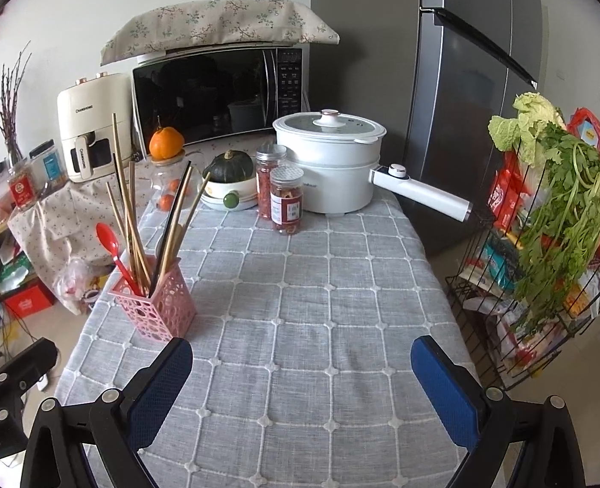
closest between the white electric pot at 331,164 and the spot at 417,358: The spot at 417,358
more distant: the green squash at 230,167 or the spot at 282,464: The green squash at 230,167
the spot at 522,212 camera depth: 30.8 cm
